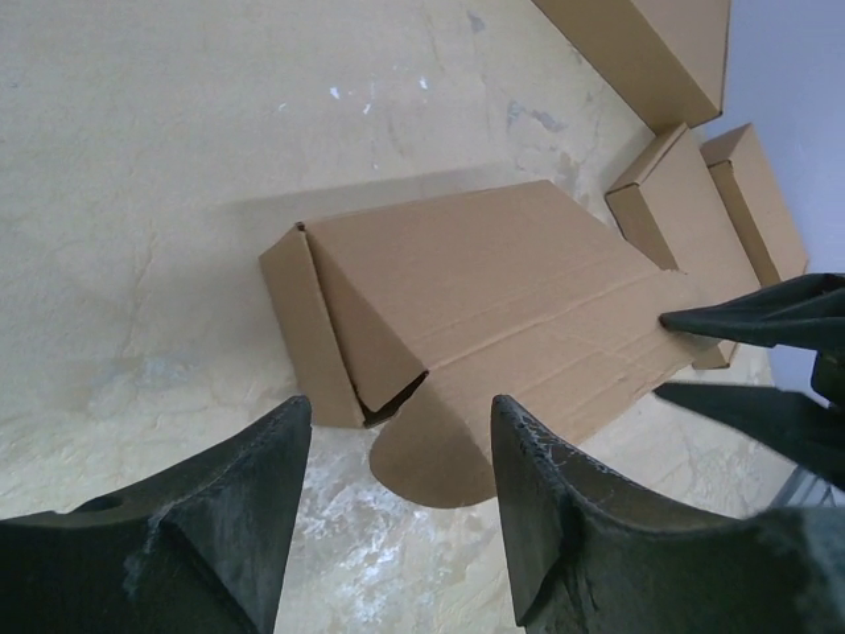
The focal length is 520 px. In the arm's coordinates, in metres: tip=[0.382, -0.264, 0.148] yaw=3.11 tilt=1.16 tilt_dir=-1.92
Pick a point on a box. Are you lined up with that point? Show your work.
Box: pixel (658, 49)
Where the gripper would land if it went straight down: (256, 422)
Offset right in the image ≈ 0.295 m
Offset up in the image ≈ 0.315 m
Image right, in the arm's axes = (cos(yaw), sin(yaw)) = (cos(3.11), sin(3.11)) = (-1.000, 0.032)
Image up, in the arm's axes = (-sin(yaw), cos(yaw)) = (-0.032, -1.000)
Move = offset right * image right + offset up * image up = 0.295 * (-1.000, 0.032) + 0.315 * (-0.032, -1.000) = (-0.305, -0.306) m
New position = tip + move = (0.382, -0.264) + (-0.305, -0.306) = (0.077, -0.570) m
Distance to move = sqrt((-0.305)^2 + (-0.306)^2) = 0.432 m
Lined up (within 0.02 m)? 0.432 >= 0.02, so no
